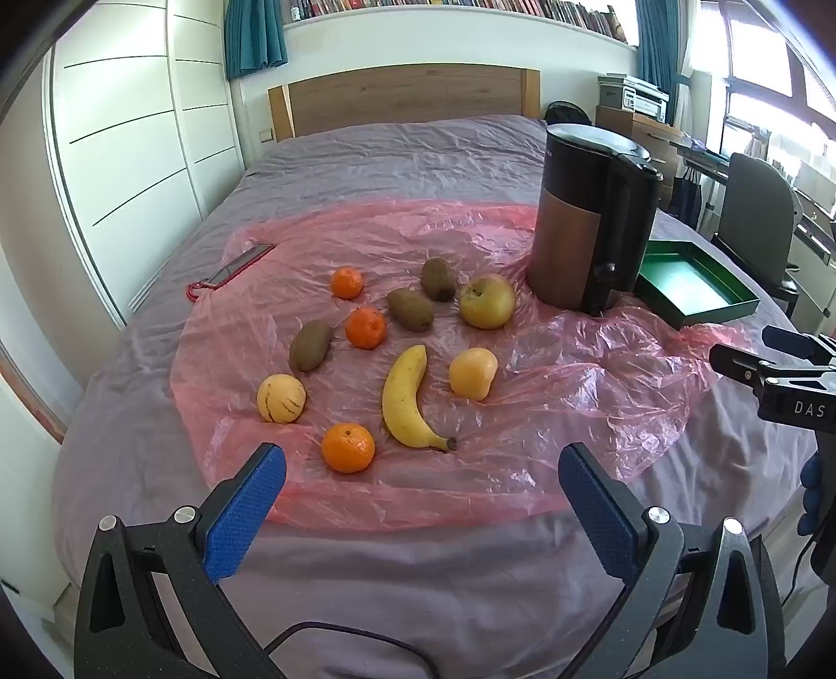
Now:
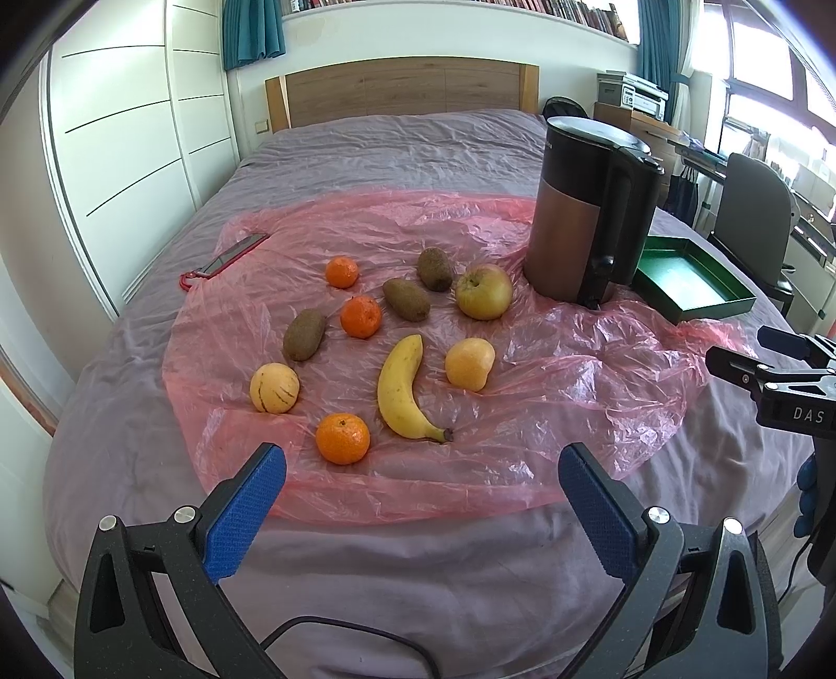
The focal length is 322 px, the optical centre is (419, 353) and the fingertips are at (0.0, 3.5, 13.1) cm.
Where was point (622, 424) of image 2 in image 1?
[624, 432]
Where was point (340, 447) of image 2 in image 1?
[346, 456]
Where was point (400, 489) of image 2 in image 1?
[404, 497]
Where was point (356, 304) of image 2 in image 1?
[360, 315]
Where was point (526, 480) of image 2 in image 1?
[528, 488]
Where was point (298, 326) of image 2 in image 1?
[304, 336]
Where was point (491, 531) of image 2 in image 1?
[494, 538]
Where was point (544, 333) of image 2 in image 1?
[547, 341]
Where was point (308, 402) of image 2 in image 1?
[314, 412]
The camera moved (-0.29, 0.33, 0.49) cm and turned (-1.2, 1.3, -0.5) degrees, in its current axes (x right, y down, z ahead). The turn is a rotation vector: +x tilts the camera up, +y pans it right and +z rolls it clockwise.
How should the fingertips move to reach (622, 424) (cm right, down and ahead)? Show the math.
In image 1: (624, 432)
Lens distortion: too large to triangulate
Depth by eye ~ 24.4 cm
Right of the camera ~ 18.3 cm
Down from the camera ~ 6.4 cm
From the fingertips = (right, down, depth) - fingertips = (18.3, 6.4, 24.4) - (0.0, 3.5, 13.1) = (18.3, 2.9, 11.3) cm
Between the fingers? no
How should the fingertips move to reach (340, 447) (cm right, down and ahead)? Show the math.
In image 1: (346, 456)
Lens distortion: small
Without the rotation = (346, 456) rotated by (1.2, -1.3, 0.5) degrees = (338, 448)
Parallax in x = 338 - 340 = -2 px, too small to triangulate
Depth by eye ~ 24.1 cm
Right of the camera ~ -6.2 cm
Down from the camera ~ 7.4 cm
From the fingertips = (right, down, depth) - fingertips = (-6.2, 7.4, 24.1) - (0.0, 3.5, 13.1) = (-6.2, 3.9, 11.0) cm
Between the fingers? no
